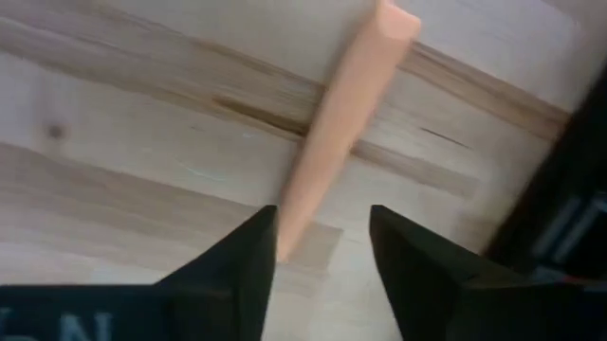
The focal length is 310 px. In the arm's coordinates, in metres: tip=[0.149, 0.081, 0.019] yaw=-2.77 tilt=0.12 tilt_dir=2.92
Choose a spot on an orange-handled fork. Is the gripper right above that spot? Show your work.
Orange-handled fork: pixel (331, 123)
Going straight down, the gripper lands at: (318, 180)
Offset right in the image ≈ 0.005 m
Offset up in the image ≈ 0.026 m
Image right, in the arm's axes = (cos(yaw), sin(yaw)) = (cos(-2.77), sin(-2.77)) = (-0.932, -0.363)
Image up, in the arm's axes = (-sin(yaw), cos(yaw)) = (0.363, -0.932)
Move = offset right × image right + offset up × image up = 0.005 × (-0.932, -0.363) + 0.026 × (0.363, -0.932) = (0.005, -0.026) m
Goal = tip + move = (0.149, 0.081) + (0.005, -0.026) = (0.154, 0.055) m
Distance to move = √(0.005² + (-0.026)²) = 0.026 m
Lined up (within 0.02 m)? 0.026 ≥ 0.02, so no
